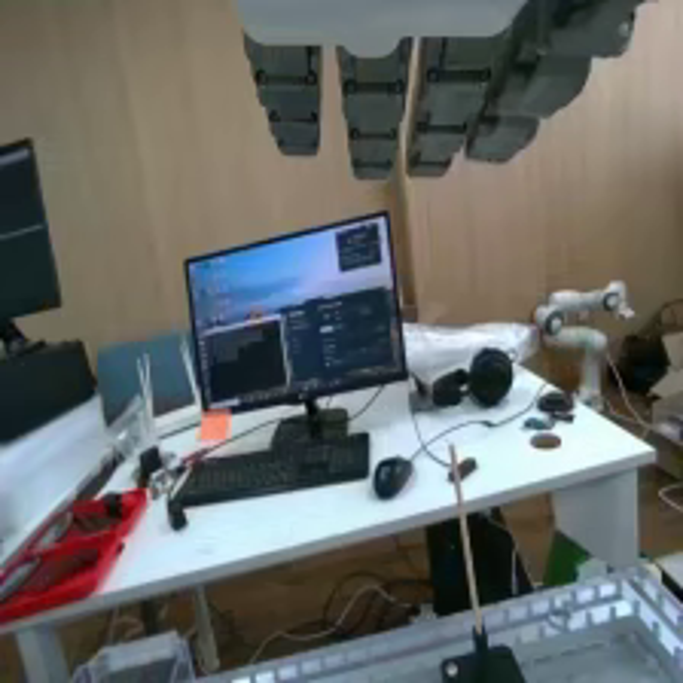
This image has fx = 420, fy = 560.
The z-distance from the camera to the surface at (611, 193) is 2.62 m.
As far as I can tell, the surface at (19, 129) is 2.57 m from the camera.
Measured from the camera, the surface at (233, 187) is 2.68 m away.
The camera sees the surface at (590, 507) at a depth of 0.78 m.
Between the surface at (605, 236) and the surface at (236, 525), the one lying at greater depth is the surface at (605, 236).
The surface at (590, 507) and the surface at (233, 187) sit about 2.44 m from each other.
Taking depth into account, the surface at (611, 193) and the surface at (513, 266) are 0.72 m apart.
